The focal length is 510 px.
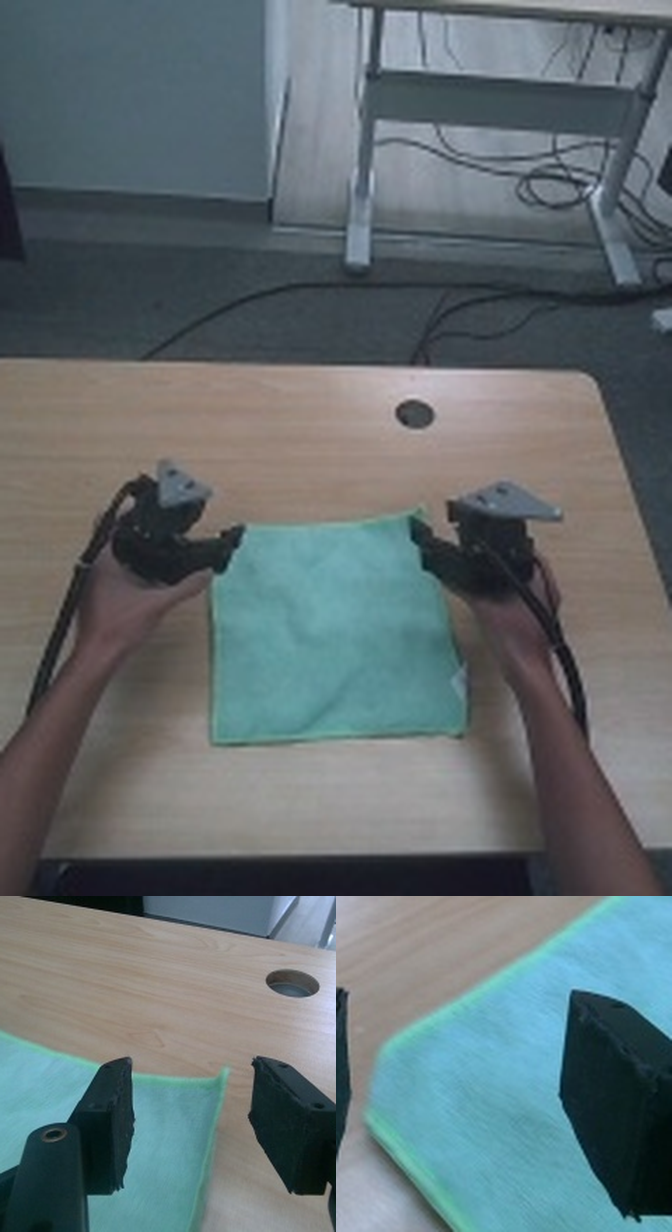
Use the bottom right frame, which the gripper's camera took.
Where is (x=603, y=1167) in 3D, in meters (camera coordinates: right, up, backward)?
(0.017, -0.018, -0.093)

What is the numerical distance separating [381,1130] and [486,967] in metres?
0.09

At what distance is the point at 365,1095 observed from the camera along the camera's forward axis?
7.12 inches

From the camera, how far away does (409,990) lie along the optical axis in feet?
0.68

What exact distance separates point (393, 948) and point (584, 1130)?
0.15 meters

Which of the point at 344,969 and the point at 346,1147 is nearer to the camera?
the point at 346,1147

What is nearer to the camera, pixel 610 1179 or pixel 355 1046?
pixel 610 1179

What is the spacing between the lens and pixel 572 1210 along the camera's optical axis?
6.71 inches

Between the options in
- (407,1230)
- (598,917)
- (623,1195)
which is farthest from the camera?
(598,917)

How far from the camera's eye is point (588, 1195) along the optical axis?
174 mm

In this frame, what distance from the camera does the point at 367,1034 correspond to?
0.19 m

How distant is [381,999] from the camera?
0.664 feet

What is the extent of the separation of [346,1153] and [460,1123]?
41 millimetres

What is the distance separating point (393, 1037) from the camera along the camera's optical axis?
0.637 feet

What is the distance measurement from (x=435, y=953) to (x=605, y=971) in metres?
0.07

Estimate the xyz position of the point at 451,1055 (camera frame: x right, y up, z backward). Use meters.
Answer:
(-0.021, 0.003, -0.193)

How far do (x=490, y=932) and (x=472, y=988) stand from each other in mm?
33

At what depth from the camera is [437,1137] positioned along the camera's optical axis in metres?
0.18

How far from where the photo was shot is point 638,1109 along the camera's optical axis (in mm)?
82

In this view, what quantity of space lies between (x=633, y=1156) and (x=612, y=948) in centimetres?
16.1

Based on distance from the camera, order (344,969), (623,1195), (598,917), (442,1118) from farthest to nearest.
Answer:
(598,917) → (344,969) → (442,1118) → (623,1195)

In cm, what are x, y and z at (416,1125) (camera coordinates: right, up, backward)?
(-3.1, -2.2, -17.7)
